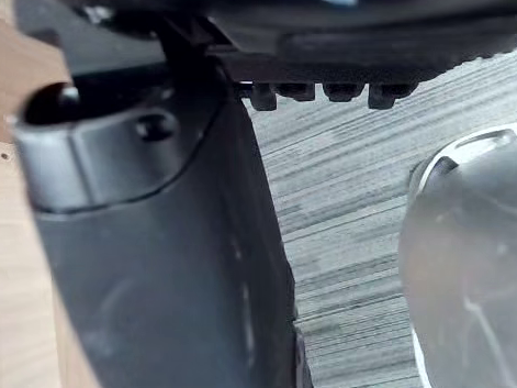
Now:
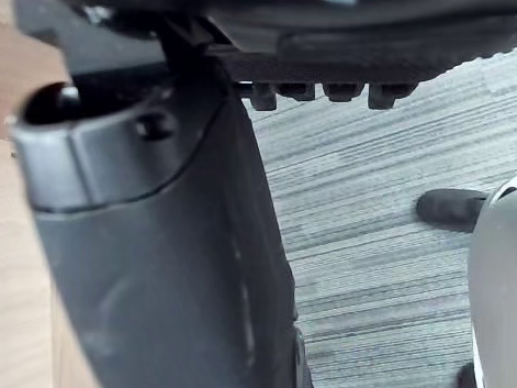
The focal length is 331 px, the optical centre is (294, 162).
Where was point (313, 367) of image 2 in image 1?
[319, 343]
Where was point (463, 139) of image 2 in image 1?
[454, 106]
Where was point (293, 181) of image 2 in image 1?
[289, 162]
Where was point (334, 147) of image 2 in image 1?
[328, 125]
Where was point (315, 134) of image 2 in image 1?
[308, 113]
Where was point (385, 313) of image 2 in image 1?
[389, 283]
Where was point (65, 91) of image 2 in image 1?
on the gripper
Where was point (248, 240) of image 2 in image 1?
on the gripper
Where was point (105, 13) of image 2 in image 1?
on the gripper
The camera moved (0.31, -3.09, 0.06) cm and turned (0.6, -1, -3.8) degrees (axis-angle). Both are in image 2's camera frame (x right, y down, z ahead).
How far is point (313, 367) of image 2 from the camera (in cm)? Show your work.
Same point in image 1: (319, 343)
Lens distortion: small
With the camera's turn undone = (319, 343) rotated by (-0.6, 1, 3.8) degrees = (313, 349)
Shift in y = 349 - 367 = -18 px
Pixels from centre = 349 - 162 = 187 px
Depth = (focal length × move down - pixels from centre × move ahead) / shift = (331 × (-3.09) - 187 × 0.06) / (-18) = (-1022.79 - 11.22) / (-18) = -1034.01 / (-18) = 57.4 cm
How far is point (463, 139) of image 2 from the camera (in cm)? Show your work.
Same point in image 1: (454, 106)
Lens distortion: small
With the camera's turn undone = (454, 106) rotated by (-0.6, 1, 3.8) degrees = (464, 120)
Shift in y = 120 - 139 = -19 px
Pixels from centre = 120 - 162 = -42 px
Depth = (focal length × move down - pixels from centre × move ahead) / shift = (331 × (-3.09) - (-42) × 0.06) / (-19) = (-1022.79 - (-2.52)) / (-19) = -1020.27 / (-19) = 53.7 cm
